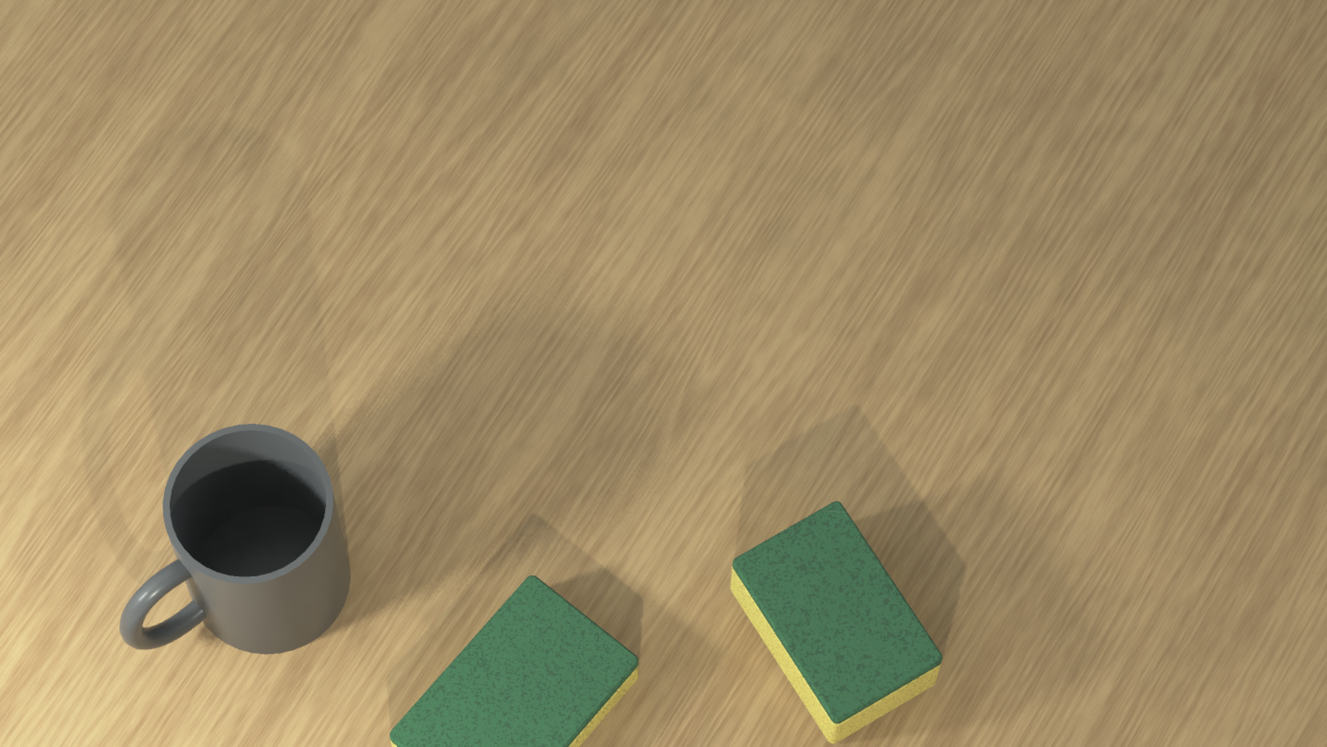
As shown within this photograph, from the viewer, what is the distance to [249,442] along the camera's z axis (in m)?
1.458

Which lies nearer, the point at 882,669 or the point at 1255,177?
the point at 882,669

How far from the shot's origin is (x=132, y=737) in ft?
4.900

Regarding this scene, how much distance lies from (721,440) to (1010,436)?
13.3cm

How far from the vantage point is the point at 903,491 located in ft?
5.058

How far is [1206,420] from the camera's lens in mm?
1556

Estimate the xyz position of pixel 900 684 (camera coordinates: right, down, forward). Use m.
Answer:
(0.103, 0.135, 1.469)

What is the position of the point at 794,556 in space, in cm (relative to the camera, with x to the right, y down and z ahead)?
(5.8, 8.1, 149.0)

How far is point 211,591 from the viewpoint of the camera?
144.0cm

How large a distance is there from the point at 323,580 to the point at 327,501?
0.046 metres

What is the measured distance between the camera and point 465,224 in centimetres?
159.1

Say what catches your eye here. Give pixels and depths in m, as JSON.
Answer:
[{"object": "sponge", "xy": [835, 622], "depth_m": 1.478}]

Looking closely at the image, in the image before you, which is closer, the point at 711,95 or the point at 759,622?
the point at 759,622

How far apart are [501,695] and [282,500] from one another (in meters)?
0.139

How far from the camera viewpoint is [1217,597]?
1.524m

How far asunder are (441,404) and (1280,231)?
15.87 inches

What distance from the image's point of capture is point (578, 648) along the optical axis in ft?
4.871
